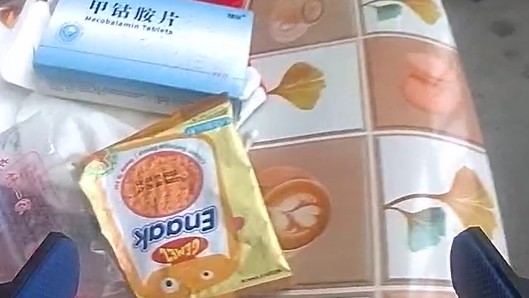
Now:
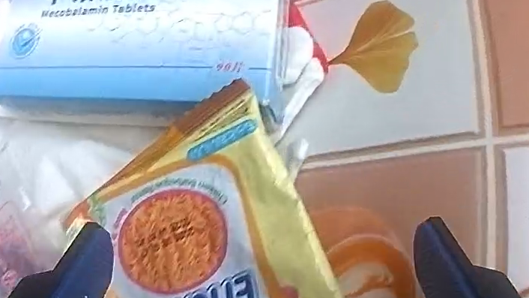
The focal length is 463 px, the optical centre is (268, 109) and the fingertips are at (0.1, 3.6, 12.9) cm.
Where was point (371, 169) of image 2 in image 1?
[296, 147]
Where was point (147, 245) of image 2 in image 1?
[144, 184]
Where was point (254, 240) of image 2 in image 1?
[220, 187]
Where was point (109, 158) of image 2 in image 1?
[118, 127]
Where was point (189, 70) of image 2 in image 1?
[194, 73]
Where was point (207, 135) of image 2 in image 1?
[199, 121]
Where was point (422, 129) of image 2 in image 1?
[328, 127]
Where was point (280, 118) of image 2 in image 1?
[238, 118]
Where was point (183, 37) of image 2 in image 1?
[191, 53]
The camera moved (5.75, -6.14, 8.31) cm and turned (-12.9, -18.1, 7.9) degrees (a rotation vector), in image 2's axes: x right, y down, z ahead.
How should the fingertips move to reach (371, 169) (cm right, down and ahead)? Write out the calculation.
In image 1: (296, 147)
Lens distortion: small
Without the rotation = (296, 147) rotated by (12.9, 18.1, -7.9) degrees = (450, 25)
Disparity in y = 25 - 169 = -144 px
Pixels from centre = 25 - 109 = -84 px
Depth = (focal length * move down - pixels from centre * move ahead) / disparity = (463 * (-6.14) - (-84) * 8.31) / (-144) = (-2842.82 - (-698.04)) / (-144) = -2144.78 / (-144) = 14.9 cm
Right of the camera = (x - centre x) * depth / focal length = (371 - 268) * 14.9 / 463 = 3.3 cm
Down from the camera = (y - centre y) * depth / focal length = (169 - 109) * 14.9 / 463 = 1.9 cm
Offset = (right, down, depth) - fingertips = (3.3, 1.9, 14.9) - (0.1, 3.6, 12.9) = (3.2, -1.7, 2.0) cm
Between the fingers? no
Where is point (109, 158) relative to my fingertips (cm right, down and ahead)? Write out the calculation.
In image 1: (118, 127)
Lens distortion: small
Without the rotation = (118, 127) rotated by (12.9, 18.1, -7.9) degrees = (265, 33)
Disparity in x = 265 - 109 = 156 px
Pixels from centre = 265 - 268 = -3 px
Depth = (focal length * move right - pixels from centre * move ahead) / disparity = (463 * 5.75 - (-3) * 8.31) / 156 = (2662.25 - (-24.93)) / 156 = 2687.18 / 156 = 17.2 cm
Right of the camera ≈ -6.2 cm
Down from the camera ≈ 1.9 cm
Offset = (right, down, depth) - fingertips = (-6.2, 1.9, 17.2) - (0.1, 3.6, 12.9) = (-6.3, -1.7, 4.3) cm
Between the fingers? no
